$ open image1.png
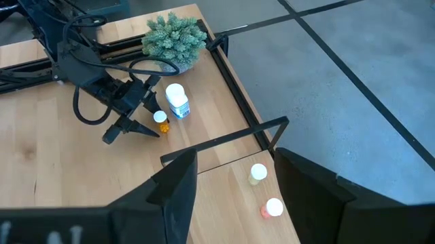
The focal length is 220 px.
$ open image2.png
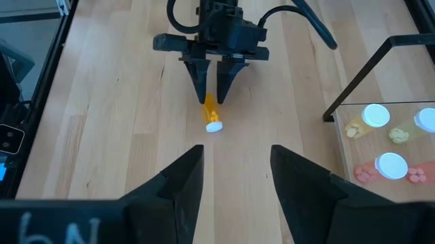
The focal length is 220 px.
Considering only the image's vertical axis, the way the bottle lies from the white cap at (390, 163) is up.
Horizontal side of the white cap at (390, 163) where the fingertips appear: left
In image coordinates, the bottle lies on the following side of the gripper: right.
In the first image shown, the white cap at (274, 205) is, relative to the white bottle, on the right.
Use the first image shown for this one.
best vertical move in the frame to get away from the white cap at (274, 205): up
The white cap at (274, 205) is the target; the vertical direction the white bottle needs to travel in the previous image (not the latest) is down.
